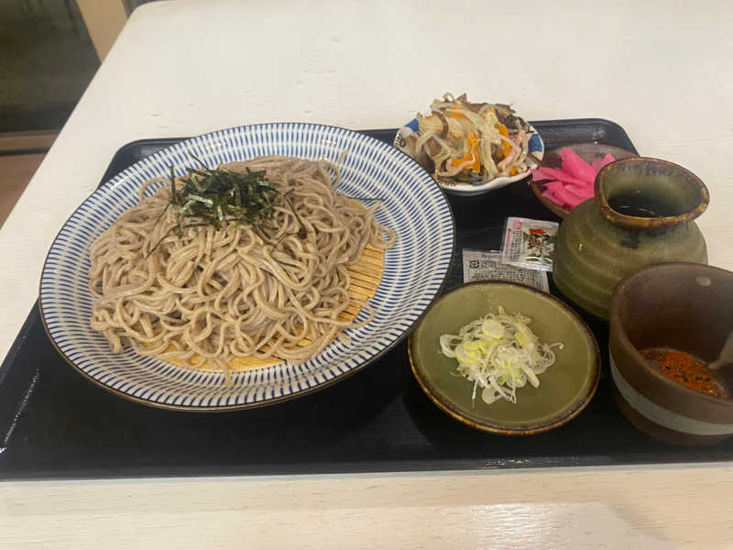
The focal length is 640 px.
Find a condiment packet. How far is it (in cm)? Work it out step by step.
Position in the image: (499, 269)
Endpoints: (464, 260), (549, 287)
Size in pixels = sqrt((549 - 464)**2 + (287 - 260)**2) = 89 px
True size ~ 5.3 cm
Distance from the camera = focal length * true size / size in pixels = 640 * 5.3 / 89 = 38.1 cm
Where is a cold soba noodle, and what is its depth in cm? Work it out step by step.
Position in the image: (233, 269)
Endpoints: (95, 305), (392, 234)
Size in pixels = sqrt((392 - 95)**2 + (305 - 234)**2) = 305 px
True size ~ 16.5 cm
Distance from the camera = focal length * true size / size in pixels = 640 * 16.5 / 305 = 34.6 cm
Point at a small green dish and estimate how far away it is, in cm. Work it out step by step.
Position in the image: (530, 400)
Endpoints: (410, 337), (597, 381)
Size in pixels = sqrt((597 - 410)**2 + (381 - 337)**2) = 192 px
True size ~ 9.5 cm
Distance from the camera = focal length * true size / size in pixels = 640 * 9.5 / 192 = 31.7 cm
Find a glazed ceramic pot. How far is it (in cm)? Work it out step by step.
Position in the image: (628, 228)
Endpoints: (558, 287), (694, 175)
Size in pixels = sqrt((694 - 558)**2 + (287 - 175)**2) = 176 px
True size ~ 8.9 cm
Distance from the camera = focal length * true size / size in pixels = 640 * 8.9 / 176 = 32.4 cm
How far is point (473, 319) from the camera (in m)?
0.34
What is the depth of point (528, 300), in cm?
34.3
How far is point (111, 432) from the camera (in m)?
0.31
